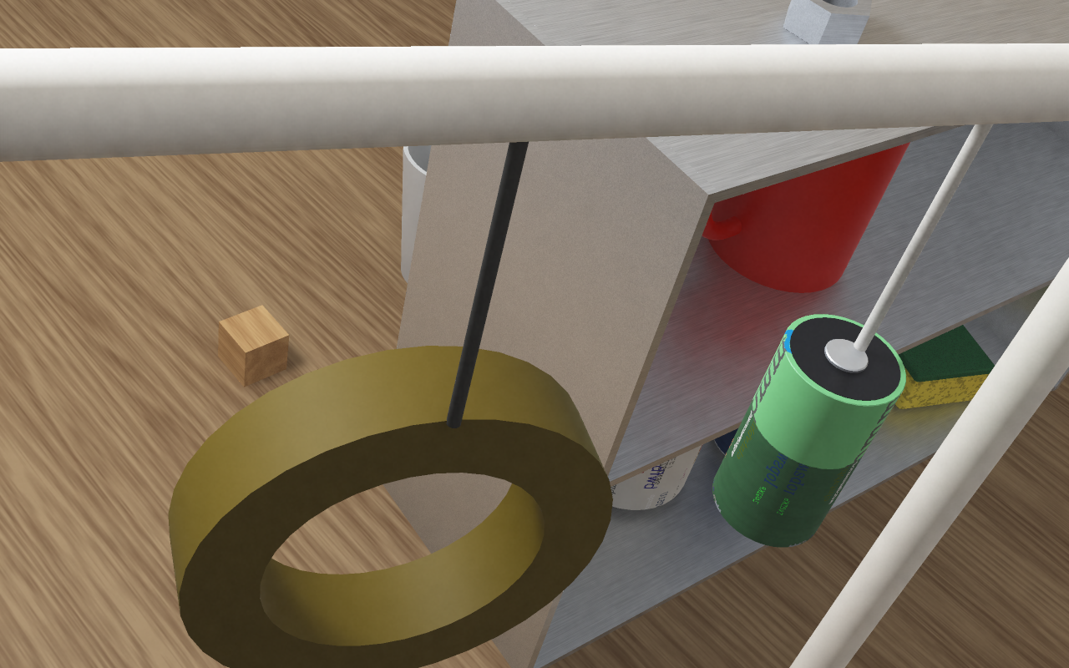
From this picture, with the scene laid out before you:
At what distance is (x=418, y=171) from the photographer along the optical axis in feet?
2.47

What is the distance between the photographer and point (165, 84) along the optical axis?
6.92 inches

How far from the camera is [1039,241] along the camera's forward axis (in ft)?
2.39

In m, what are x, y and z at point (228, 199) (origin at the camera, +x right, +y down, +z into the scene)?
(-0.226, -0.100, 0.860)

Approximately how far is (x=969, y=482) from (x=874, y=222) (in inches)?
14.40

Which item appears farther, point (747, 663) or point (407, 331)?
point (747, 663)

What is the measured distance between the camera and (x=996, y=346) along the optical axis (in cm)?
91.2

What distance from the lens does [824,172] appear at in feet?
1.92

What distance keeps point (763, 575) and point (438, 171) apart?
1.098ft

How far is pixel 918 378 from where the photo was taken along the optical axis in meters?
0.81

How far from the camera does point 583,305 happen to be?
18.84 inches

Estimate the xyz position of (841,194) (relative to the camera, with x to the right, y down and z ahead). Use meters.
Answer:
(0.156, -0.071, 0.593)

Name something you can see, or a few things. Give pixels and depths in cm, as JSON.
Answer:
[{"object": "block", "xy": [253, 345], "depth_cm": 71.8}]

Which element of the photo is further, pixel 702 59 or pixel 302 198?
pixel 302 198

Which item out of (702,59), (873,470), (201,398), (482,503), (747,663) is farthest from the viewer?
(873,470)

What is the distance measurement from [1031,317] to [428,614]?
19.2 cm

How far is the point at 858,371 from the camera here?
0.30 meters

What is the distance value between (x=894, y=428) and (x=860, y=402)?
56.0 centimetres
